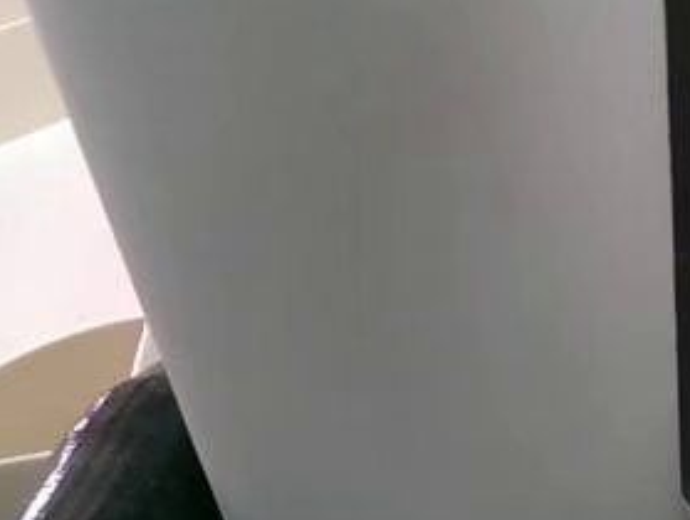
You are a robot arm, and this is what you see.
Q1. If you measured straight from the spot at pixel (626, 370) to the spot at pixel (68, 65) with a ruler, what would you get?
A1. About 4.0cm, straight-line.

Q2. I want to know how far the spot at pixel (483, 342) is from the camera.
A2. Depth: 6.0cm.

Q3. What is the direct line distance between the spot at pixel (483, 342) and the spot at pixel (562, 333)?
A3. My estimate is 0.5cm.

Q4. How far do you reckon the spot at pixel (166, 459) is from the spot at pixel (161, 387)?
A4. Around 0.8cm.

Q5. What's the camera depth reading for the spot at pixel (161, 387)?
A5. Around 8.0cm.

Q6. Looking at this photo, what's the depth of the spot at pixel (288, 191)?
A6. Somewhere near 5.6cm.

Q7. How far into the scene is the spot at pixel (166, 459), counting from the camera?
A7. The spot at pixel (166, 459) sits about 7.4cm away.

